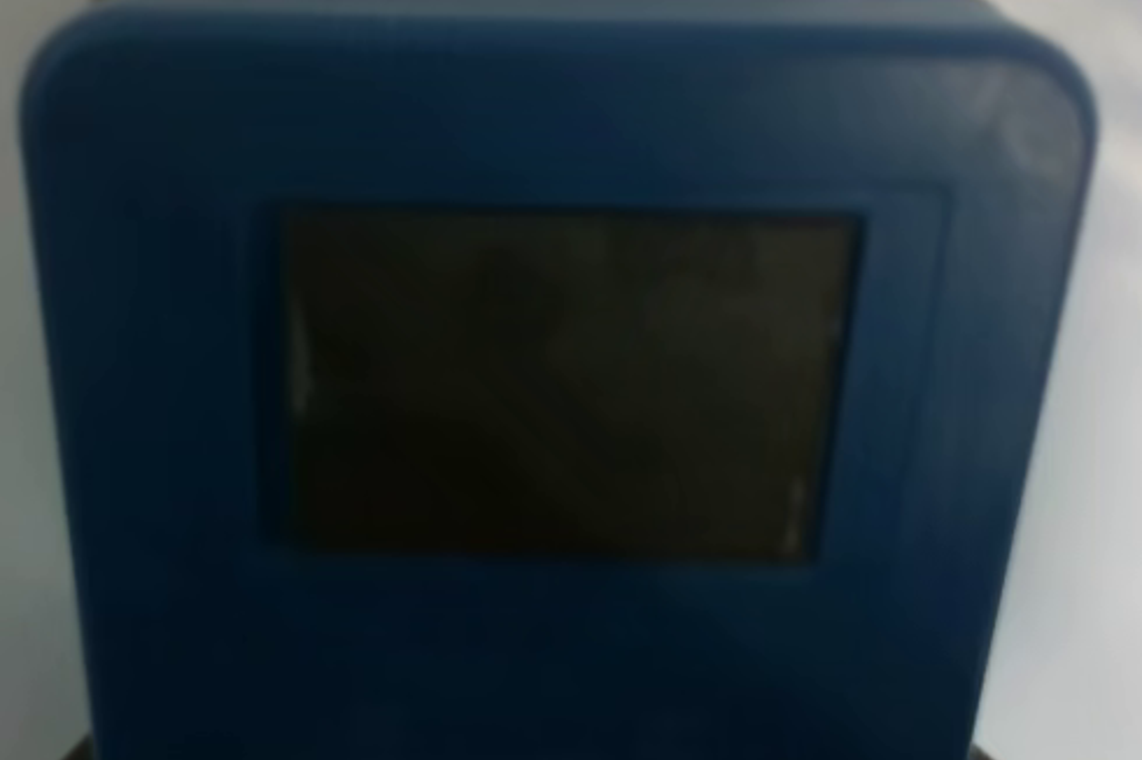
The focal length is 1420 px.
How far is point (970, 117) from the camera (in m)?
0.07
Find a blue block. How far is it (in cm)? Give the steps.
Position in the image: (548, 504)
Edge pixels: (68, 505), (1017, 505)
Size in pixels = 1017 − 68 = 949 px
Real size ≈ 5.4 cm
Depth = focal length × real size / size in pixels = 1420 × 5.4 / 949 = 8.1 cm
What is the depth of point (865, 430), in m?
0.08
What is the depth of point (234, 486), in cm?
8.0
